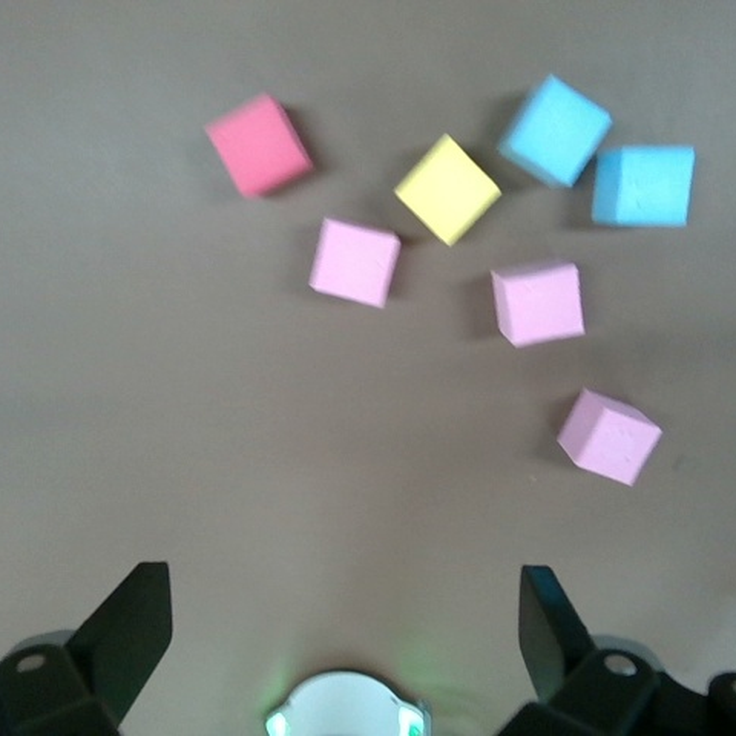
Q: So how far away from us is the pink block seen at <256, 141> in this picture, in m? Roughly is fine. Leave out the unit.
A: 0.48
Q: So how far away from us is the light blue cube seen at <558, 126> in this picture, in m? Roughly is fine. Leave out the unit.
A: 0.48
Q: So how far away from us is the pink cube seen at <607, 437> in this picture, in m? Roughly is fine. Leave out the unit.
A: 0.56
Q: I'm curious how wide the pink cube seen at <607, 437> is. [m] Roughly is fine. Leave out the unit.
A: 0.08
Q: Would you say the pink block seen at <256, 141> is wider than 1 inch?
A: yes
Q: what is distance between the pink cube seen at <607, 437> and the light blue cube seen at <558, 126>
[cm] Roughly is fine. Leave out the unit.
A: 28
